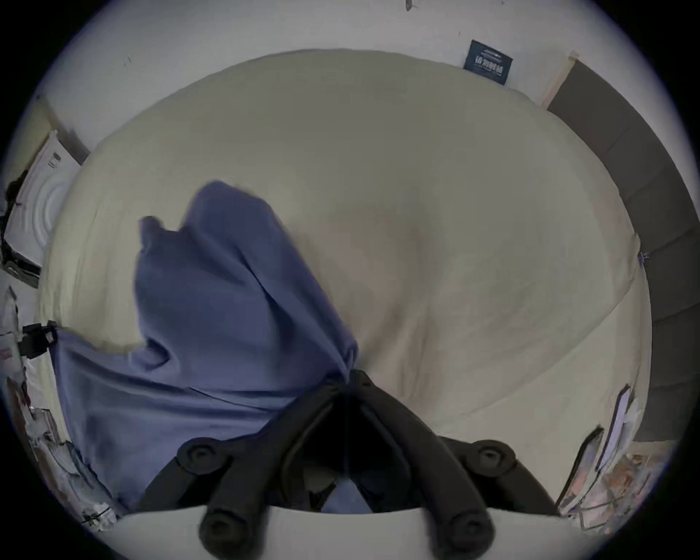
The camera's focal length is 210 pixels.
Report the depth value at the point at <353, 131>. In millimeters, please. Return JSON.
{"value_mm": 172}
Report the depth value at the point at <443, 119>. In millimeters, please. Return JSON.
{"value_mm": 191}
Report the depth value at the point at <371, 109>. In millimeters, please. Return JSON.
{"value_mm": 189}
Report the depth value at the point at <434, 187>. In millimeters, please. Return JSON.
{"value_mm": 156}
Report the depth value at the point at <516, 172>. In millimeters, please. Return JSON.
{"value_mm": 168}
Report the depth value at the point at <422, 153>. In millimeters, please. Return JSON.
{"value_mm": 165}
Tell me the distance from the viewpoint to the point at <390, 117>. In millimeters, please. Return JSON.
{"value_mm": 184}
